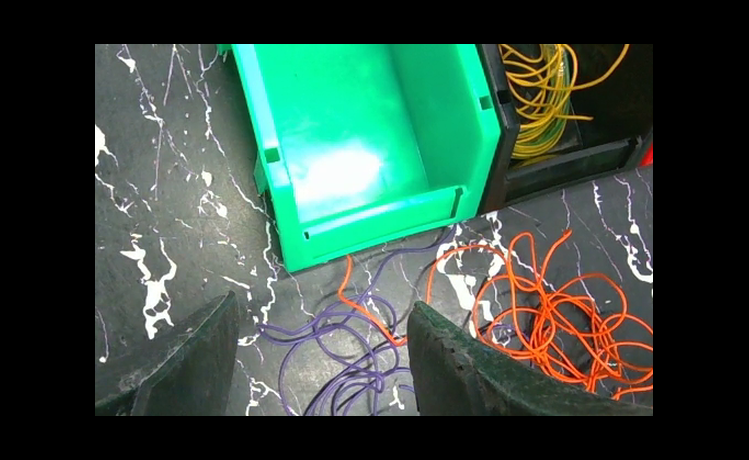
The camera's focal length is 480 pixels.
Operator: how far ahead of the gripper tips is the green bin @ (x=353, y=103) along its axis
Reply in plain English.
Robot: Estimated 7.3 inches.
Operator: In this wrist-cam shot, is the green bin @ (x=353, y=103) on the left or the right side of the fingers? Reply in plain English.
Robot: Looks like right.
